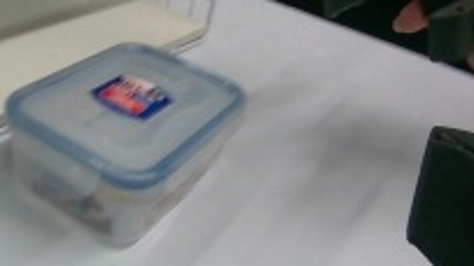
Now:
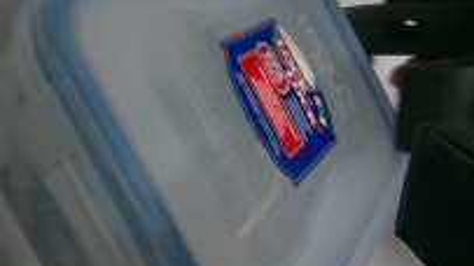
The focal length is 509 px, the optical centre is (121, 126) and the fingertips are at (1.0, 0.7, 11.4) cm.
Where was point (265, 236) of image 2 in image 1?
[129, 139]
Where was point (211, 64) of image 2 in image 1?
[85, 99]
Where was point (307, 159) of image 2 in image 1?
[150, 112]
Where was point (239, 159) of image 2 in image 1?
[106, 121]
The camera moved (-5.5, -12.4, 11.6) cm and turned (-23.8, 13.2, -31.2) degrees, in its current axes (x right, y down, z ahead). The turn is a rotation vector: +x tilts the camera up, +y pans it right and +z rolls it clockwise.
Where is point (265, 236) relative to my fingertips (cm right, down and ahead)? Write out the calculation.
Match in image 1: (129, 139)
Lens distortion: small
Corrected for the turn = (129, 139) rotated by (23.8, -13.2, 31.2) degrees = (63, -106)
Disparity in y = -106 - 236 = -342 px
Pixels from centre = -106 - 126 = -232 px
Depth = (focal length * move down - pixels from centre * move ahead) / disparity = (509 * (-12.4) - (-232) * 11.6) / (-342) = (-6311.6 - (-2691.2)) / (-342) = -3620.4 / (-342) = 10.6 cm
Right of the camera = (x - centre x) * depth / focal length = (265 - 121) * 10.6 / 509 = 3.0 cm
Down from the camera = (y - centre y) * depth / focal length = (236 - 126) * 10.6 / 509 = 2.3 cm
From the fingertips = (right, down, depth) - fingertips = (3.0, 2.3, 10.6) - (1.0, 0.7, 11.4) = (2.0, 1.6, -0.8) cm
Would closing now pinch that exact spot? maybe
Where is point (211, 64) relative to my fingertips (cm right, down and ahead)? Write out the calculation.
Match in image 1: (85, 99)
Lens distortion: small
Corrected for the turn = (85, 99) rotated by (23.8, -13.2, 31.2) degrees = (42, -181)
Disparity in y = -181 - 64 = -245 px
Pixels from centre = -181 - 126 = -307 px
Depth = (focal length * move down - pixels from centre * move ahead) / disparity = (509 * (-12.4) - (-307) * 11.6) / (-245) = (-6311.6 - (-3561.2)) / (-245) = -2750.4 / (-245) = 11.2 cm
Right of the camera = (x - centre x) * depth / focal length = (211 - 121) * 11.2 / 509 = 2.0 cm
Down from the camera = (y - centre y) * depth / focal length = (64 - 126) * 11.2 / 509 = -1.4 cm
From the fingertips = (right, down, depth) - fingertips = (2.0, -1.4, 11.2) - (1.0, 0.7, 11.4) = (1.0, -2.1, -0.2) cm
Would closing now pinch that exact spot? no
